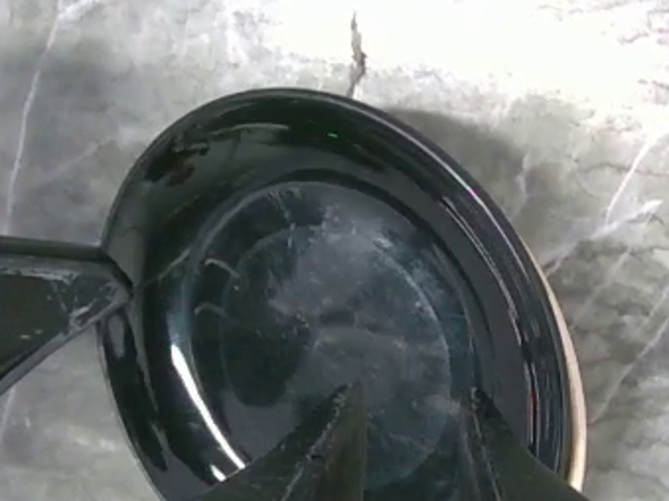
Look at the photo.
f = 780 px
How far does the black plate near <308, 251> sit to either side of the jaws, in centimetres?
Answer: left 3.2 cm
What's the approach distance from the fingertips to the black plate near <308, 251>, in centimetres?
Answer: 7.7 cm
